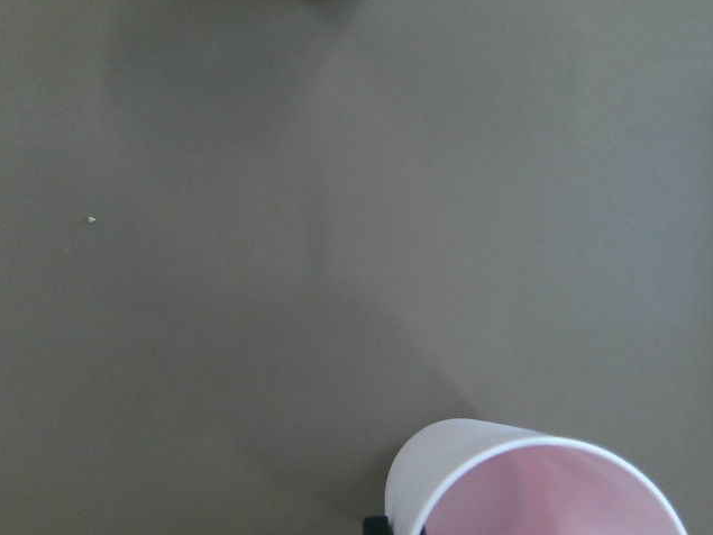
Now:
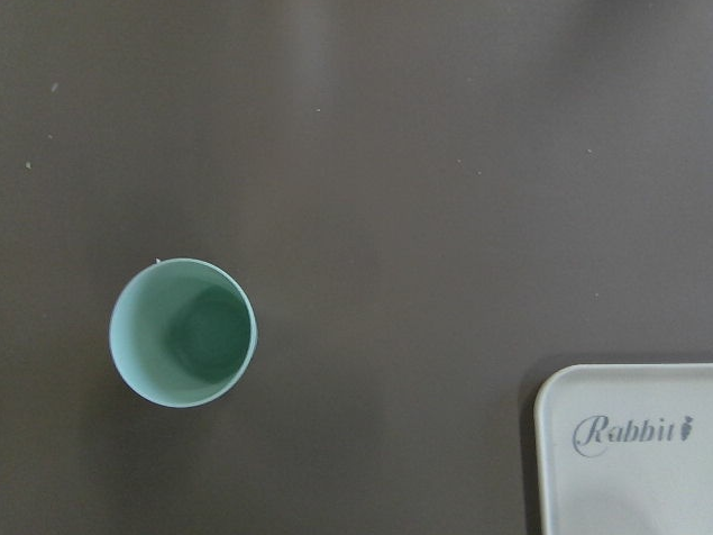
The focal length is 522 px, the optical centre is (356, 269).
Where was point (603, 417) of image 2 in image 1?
out of view
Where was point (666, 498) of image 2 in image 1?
out of view
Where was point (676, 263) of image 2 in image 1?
out of view
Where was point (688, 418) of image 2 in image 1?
out of view
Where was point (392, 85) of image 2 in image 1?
out of view
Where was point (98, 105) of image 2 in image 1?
out of view
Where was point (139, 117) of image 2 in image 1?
out of view
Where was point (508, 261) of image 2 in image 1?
out of view
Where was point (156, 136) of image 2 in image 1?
out of view
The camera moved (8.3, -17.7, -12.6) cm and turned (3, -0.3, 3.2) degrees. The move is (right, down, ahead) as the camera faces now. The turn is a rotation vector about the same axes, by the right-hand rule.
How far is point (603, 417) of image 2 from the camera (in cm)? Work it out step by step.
Same point in image 1: out of view, so can't triangulate
Depth ~ 36.4 cm
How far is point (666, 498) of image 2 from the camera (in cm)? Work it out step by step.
Same point in image 1: out of view, so can't triangulate
Depth ~ 35.9 cm
